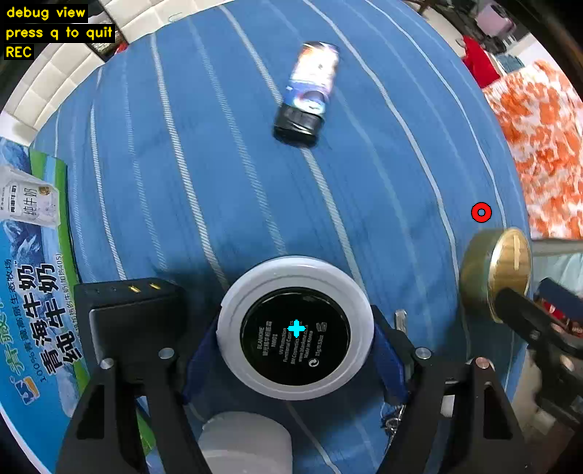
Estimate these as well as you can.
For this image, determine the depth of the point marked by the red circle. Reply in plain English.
116 mm.
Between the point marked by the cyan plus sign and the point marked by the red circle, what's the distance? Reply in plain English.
That's roughly 147 mm.
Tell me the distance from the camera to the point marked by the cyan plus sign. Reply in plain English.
I'd estimate 90 mm.
